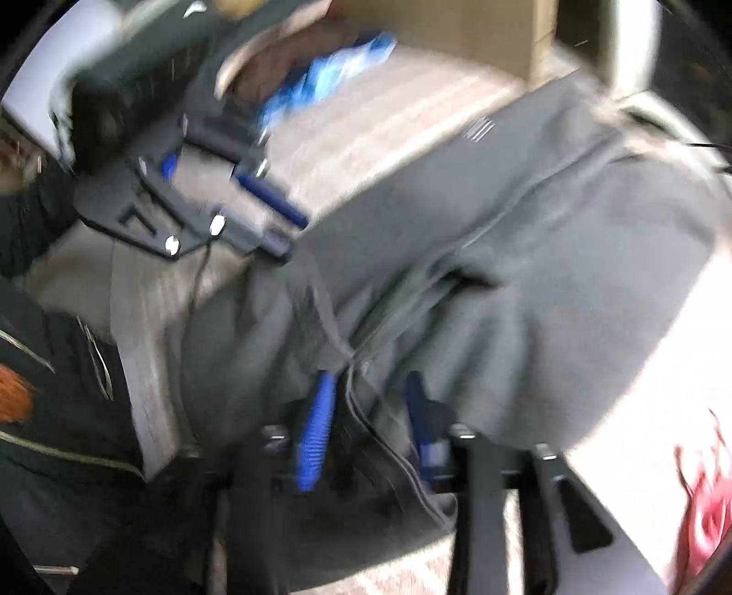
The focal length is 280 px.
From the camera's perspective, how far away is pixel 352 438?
13.3 centimetres

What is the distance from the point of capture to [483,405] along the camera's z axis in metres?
0.125

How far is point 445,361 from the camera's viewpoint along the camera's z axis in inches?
5.35

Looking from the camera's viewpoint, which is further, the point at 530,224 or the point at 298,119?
the point at 298,119

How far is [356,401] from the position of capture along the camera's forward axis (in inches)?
5.42

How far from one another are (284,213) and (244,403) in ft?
0.389

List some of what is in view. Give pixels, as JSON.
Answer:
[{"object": "blue cloth", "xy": [330, 78]}]

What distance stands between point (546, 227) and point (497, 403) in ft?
0.371

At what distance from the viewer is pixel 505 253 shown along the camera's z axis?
0.478ft

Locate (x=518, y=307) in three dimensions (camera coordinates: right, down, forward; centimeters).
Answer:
(8.1, 0.0, 13.7)

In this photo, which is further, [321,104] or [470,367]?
[321,104]

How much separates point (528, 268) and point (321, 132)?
0.234 metres

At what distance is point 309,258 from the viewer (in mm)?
178

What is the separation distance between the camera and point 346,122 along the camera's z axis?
0.241 metres

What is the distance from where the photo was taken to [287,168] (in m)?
0.241

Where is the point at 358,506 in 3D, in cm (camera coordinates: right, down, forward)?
(-0.5, 10.5, 12.3)

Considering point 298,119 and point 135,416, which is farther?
point 298,119

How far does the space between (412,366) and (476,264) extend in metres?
0.066
